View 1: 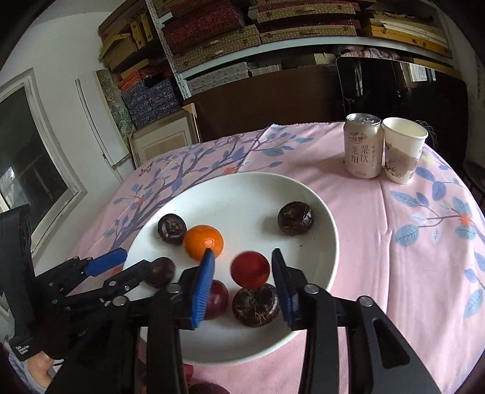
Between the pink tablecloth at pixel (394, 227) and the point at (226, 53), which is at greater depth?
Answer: point at (226, 53)
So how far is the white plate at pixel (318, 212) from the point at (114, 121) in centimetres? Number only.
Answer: 158.8
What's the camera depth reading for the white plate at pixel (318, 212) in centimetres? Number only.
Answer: 19.0
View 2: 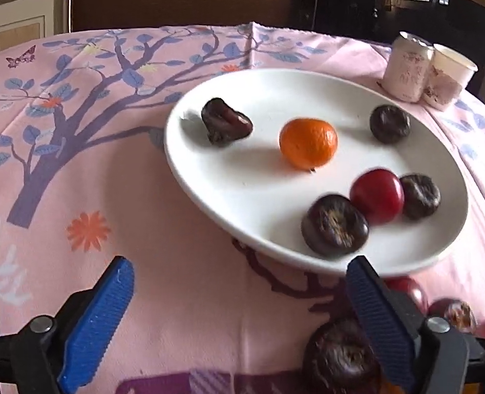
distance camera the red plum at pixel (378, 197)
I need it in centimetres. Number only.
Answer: 19.2
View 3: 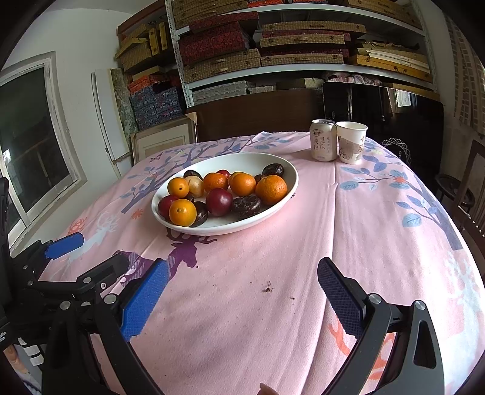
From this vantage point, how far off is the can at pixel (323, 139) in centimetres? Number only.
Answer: 35.9
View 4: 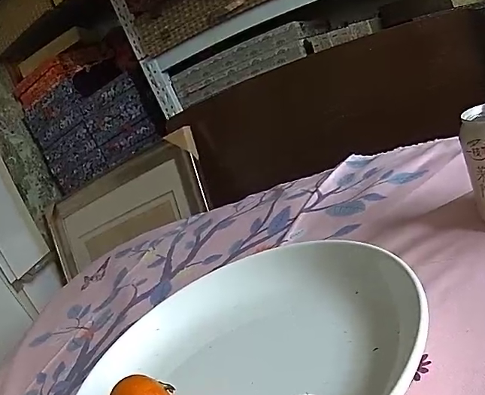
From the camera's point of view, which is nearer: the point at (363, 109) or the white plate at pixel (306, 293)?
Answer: white plate at pixel (306, 293)
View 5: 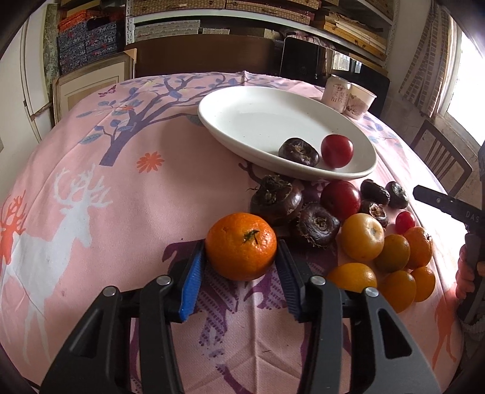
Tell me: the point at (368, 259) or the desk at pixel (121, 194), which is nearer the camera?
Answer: point at (368, 259)
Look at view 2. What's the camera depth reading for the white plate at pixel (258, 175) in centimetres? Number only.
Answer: 24.1
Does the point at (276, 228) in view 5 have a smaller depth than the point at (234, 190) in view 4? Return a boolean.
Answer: True
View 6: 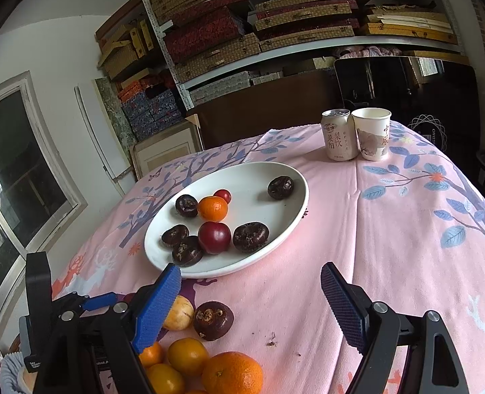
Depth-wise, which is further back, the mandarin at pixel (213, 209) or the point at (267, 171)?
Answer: point at (267, 171)
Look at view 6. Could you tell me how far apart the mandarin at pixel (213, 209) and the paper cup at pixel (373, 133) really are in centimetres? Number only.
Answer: 28.3
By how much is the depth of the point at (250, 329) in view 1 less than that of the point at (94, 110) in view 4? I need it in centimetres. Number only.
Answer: 137.6
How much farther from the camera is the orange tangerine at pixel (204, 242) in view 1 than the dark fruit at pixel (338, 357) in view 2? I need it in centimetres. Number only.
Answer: 5.3
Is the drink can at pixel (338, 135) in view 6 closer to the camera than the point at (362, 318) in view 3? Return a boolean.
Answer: False
